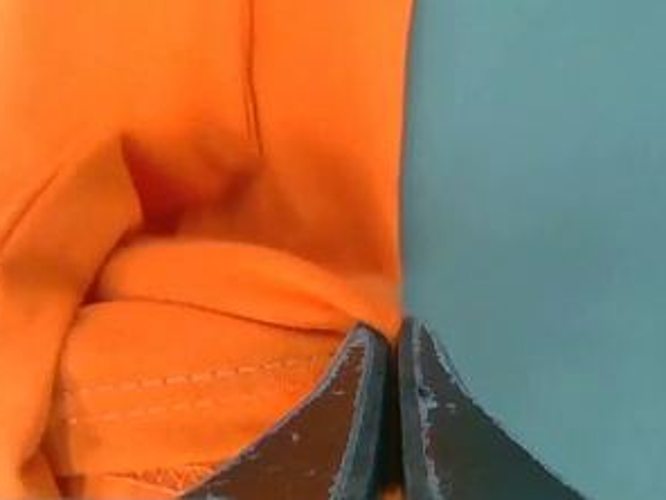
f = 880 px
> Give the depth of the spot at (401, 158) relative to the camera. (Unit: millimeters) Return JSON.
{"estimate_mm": 243}
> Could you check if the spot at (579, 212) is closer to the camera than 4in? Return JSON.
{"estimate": false}
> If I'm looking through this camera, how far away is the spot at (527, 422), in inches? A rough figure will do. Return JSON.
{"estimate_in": 9}
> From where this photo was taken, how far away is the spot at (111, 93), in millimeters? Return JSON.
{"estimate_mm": 246}
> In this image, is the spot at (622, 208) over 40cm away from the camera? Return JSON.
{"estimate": false}
